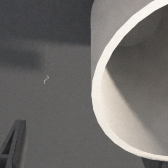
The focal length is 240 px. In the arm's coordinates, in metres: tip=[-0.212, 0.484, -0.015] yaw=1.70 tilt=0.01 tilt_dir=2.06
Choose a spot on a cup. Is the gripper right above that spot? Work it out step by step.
Cup: at (156, 66)
Going straight down, the gripper lands at: (74, 73)
Offset right in the picture ≈ 0.050 m
Offset up in the picture ≈ 0.025 m
Picture right, in the arm's axes = (cos(yaw), sin(yaw)) = (cos(1.70), sin(1.70)) = (-0.129, 0.992)
Picture up, in the arm's axes = (-sin(yaw), cos(yaw)) = (-0.992, -0.129)
Move = offset right × picture right + offset up × picture up = 0.050 × (-0.129, 0.992) + 0.025 × (-0.992, -0.129) = (-0.031, 0.046) m
Target = tip + move = (-0.212, 0.484) + (-0.031, 0.046) = (-0.243, 0.530) m
Length of the move = √((-0.031)² + 0.046²) = 0.055 m
Lined up (within 0.02 m)? 0.055 ≥ 0.02, so no
